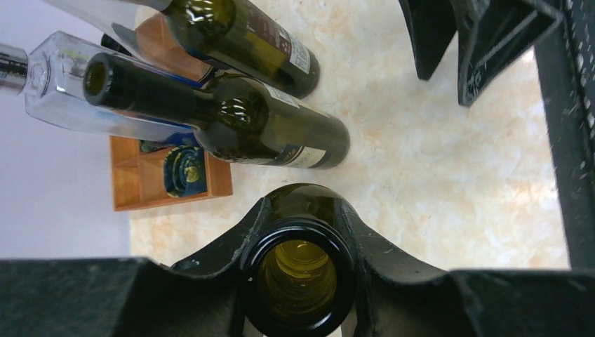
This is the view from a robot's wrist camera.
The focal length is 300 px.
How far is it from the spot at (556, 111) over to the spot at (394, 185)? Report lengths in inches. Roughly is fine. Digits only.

7

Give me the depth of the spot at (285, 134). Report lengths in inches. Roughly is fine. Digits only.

10

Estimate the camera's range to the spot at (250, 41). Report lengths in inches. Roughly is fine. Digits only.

12

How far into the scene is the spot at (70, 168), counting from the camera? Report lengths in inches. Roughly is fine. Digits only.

22

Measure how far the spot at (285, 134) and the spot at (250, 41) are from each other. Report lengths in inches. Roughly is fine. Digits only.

4

